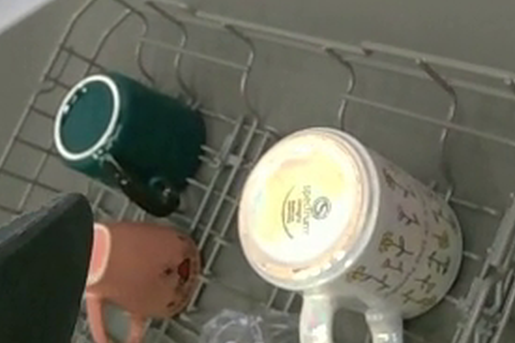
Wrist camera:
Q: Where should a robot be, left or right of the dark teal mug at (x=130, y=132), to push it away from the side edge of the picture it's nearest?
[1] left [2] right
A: [1]
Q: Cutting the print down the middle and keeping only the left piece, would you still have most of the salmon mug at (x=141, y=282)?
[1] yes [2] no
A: [1]
